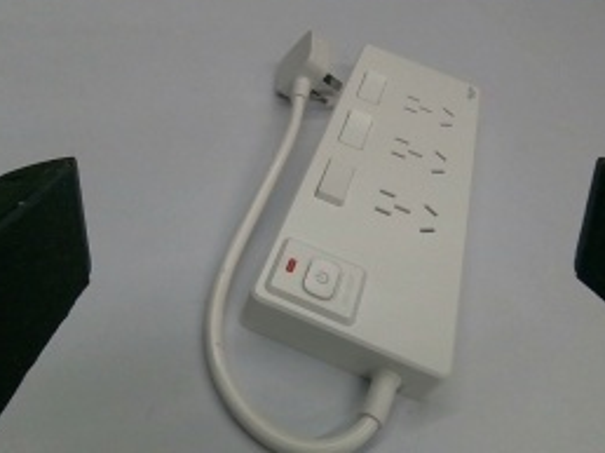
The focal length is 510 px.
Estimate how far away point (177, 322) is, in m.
0.213
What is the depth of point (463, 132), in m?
0.307
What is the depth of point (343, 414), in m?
0.204
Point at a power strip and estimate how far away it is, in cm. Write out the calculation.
Pixel: (376, 219)
Edge pixels: (301, 185), (463, 247)
Apparent size = √((463 - 301)² + (247 - 185)²) = 173 px
Actual size ≈ 8.4 cm
Depth = focal length × actual size / apparent size = 510 × 8.4 / 173 = 24.8 cm
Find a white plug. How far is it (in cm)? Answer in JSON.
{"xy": [308, 71], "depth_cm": 30.8}
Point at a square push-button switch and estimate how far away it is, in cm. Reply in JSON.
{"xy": [317, 278], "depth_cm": 21.2}
